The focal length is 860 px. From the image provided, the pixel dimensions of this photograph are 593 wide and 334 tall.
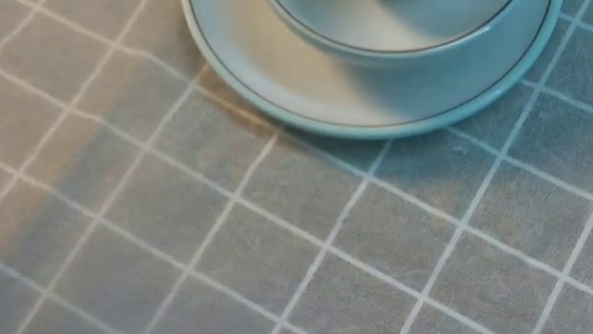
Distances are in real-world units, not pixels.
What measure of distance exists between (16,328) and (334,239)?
0.467 feet

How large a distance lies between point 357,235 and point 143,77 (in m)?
0.13

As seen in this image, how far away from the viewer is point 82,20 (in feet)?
1.44

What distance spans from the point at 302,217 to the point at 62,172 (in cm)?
11.5

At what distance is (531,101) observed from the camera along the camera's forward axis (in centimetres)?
39.9

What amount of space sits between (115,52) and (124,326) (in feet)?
0.45

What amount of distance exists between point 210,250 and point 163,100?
0.08 m

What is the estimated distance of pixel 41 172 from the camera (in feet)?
1.34

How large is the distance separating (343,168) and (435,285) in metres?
0.07

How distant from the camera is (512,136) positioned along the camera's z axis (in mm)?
394

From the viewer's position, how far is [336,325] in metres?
0.37

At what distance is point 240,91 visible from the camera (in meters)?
0.40

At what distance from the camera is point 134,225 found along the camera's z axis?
1.295 ft

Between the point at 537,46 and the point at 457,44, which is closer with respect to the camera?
the point at 457,44

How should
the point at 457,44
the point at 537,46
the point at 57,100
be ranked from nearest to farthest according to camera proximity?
the point at 457,44
the point at 537,46
the point at 57,100

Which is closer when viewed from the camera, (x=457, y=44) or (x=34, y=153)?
(x=457, y=44)

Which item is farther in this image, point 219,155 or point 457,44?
point 219,155

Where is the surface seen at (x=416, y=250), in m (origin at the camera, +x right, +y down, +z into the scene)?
(0.053, 0.037, 0.374)

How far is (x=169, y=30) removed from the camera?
1.420ft

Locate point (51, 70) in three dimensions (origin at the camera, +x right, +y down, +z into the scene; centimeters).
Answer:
(-11.8, -4.6, 43.1)

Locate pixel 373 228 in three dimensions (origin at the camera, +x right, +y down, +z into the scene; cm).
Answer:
(3.4, 2.8, 38.1)

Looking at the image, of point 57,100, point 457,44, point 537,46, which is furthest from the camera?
point 57,100

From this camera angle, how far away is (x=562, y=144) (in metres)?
0.39
